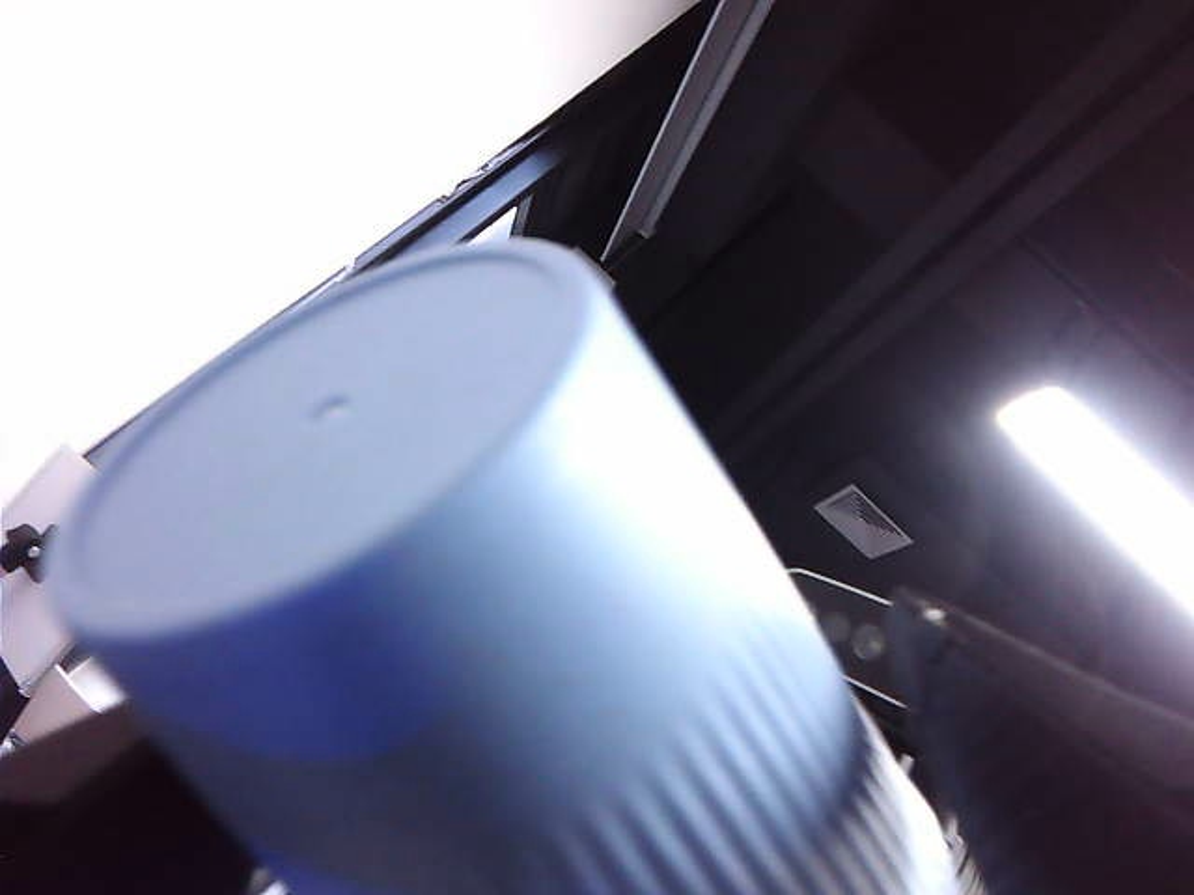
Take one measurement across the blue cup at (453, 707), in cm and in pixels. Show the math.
Actual size ≈ 5.9 cm
Opposite edges: (242, 839), (754, 521)
Size in the image = √((754 − 242)² + (839 − 521)²) = 603 px
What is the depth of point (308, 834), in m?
0.077
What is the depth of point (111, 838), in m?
0.072
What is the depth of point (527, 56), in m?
1.332
